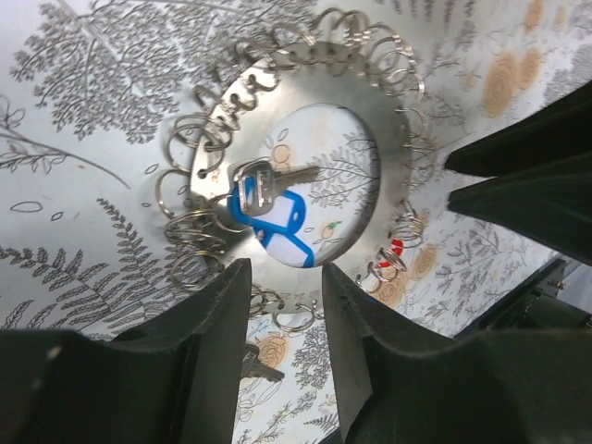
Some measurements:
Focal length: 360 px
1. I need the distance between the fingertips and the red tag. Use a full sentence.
The distance from the fingertips to the red tag is 131 mm.
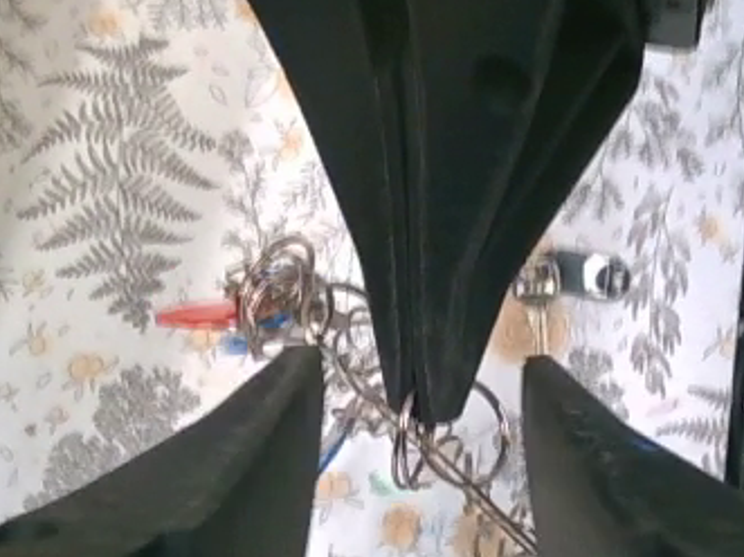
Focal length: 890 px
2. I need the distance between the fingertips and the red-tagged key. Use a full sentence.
The distance from the fingertips to the red-tagged key is 312 mm.
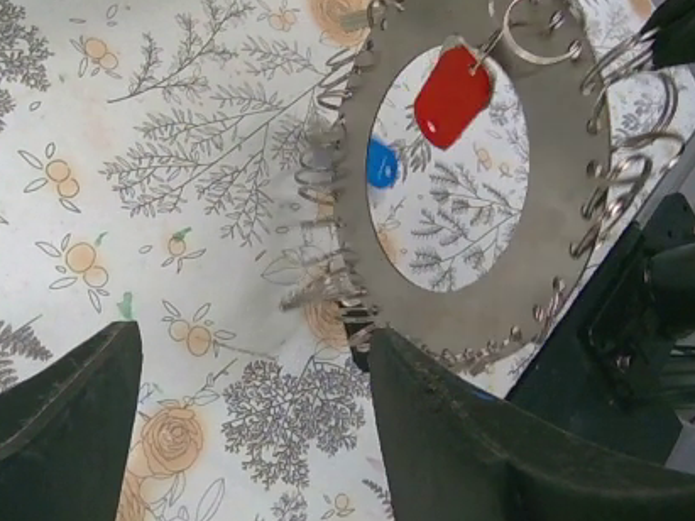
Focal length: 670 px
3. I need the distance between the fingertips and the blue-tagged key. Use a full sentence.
The distance from the fingertips to the blue-tagged key is 219 mm.
